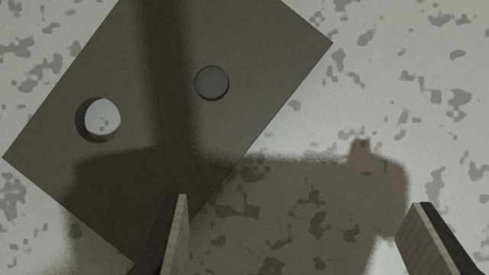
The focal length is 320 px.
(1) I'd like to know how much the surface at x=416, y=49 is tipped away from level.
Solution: 0 deg
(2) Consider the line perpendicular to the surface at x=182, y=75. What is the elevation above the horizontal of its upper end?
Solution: 90 deg
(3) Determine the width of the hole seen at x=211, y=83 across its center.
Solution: 15 millimeters
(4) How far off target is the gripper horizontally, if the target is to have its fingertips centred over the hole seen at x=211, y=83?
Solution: 56 millimeters
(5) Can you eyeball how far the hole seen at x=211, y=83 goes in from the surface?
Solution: 4 millimeters
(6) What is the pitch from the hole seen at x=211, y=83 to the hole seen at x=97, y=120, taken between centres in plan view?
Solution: 50 millimeters
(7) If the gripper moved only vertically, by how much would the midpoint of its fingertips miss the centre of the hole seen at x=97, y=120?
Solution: 85 millimeters
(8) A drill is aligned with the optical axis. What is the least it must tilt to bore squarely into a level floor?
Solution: 3 deg
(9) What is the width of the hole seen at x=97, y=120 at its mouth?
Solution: 20 millimeters
